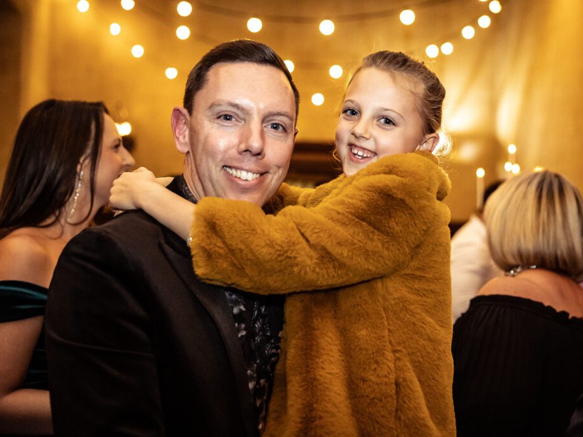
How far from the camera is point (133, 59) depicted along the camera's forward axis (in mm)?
8070

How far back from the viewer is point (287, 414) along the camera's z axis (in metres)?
1.27

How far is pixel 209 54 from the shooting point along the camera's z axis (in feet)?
4.52

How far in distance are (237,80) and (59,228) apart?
112 cm

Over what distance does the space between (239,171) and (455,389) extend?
4.15 ft

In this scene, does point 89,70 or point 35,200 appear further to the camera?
point 89,70

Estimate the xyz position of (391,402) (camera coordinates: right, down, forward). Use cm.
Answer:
(24, 45, 131)

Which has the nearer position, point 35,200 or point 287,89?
point 287,89

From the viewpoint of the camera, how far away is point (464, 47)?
27.9 feet

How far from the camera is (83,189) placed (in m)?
2.15

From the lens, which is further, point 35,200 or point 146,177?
point 35,200

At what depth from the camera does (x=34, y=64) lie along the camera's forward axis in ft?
20.3

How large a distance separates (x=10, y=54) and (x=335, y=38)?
4739 mm

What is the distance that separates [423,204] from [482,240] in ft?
7.43

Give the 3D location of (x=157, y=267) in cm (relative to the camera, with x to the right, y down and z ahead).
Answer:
(-28, 10, 115)

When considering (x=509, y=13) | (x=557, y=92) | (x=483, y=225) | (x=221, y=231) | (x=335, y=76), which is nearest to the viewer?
(x=221, y=231)

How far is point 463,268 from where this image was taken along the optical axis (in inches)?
132

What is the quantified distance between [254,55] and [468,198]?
25.4 ft

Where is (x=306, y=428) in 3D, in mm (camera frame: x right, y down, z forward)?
(36, 488, 1255)

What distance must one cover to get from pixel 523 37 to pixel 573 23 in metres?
1.54

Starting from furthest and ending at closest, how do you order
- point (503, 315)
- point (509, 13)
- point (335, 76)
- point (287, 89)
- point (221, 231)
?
point (509, 13) > point (335, 76) > point (503, 315) > point (287, 89) > point (221, 231)

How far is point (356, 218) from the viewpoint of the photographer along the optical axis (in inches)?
53.4

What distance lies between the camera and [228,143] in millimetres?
1324
